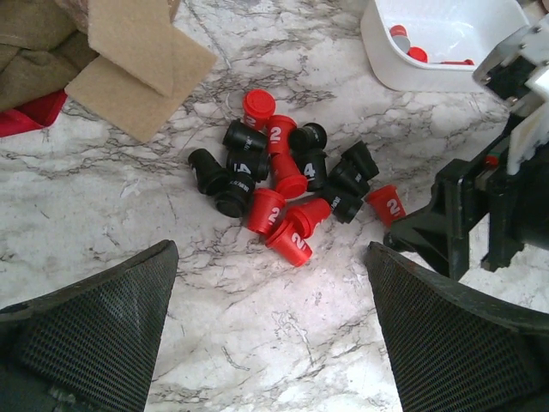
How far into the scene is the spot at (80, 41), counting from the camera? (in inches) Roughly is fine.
15 inches
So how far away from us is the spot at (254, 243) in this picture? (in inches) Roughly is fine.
14 inches
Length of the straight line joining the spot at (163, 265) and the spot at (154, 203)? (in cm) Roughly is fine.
22 centimetres
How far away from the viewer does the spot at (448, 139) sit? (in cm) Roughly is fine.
46 centimetres
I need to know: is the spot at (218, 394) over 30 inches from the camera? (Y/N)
N
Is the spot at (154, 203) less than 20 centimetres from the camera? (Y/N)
N
